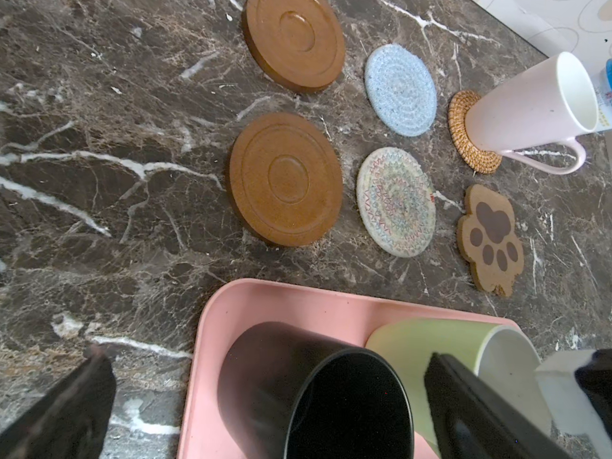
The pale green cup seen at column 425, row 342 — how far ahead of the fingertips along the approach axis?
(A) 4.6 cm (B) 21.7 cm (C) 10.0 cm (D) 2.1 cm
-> C
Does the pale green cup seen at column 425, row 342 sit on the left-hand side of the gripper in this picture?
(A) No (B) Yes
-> A
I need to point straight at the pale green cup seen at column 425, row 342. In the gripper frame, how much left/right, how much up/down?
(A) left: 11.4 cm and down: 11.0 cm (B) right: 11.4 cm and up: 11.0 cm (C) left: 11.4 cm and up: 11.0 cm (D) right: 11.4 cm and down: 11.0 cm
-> D
